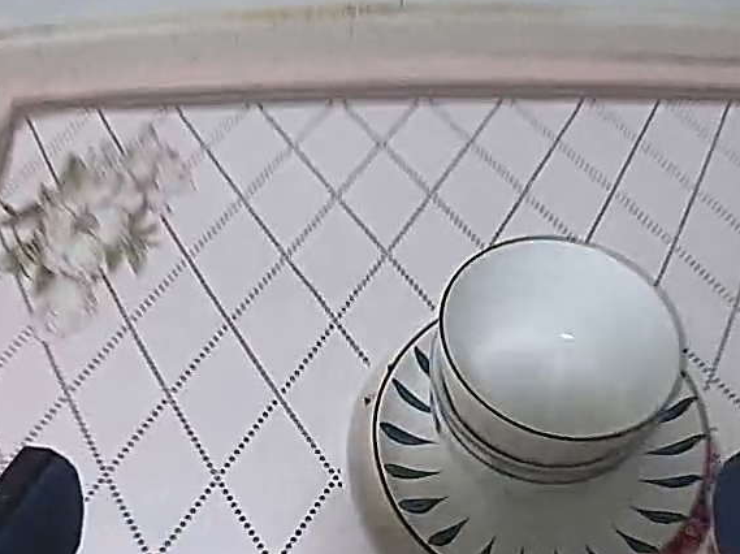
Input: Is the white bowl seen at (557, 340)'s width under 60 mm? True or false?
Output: False.
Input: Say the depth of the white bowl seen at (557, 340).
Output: Roughly 380 mm.
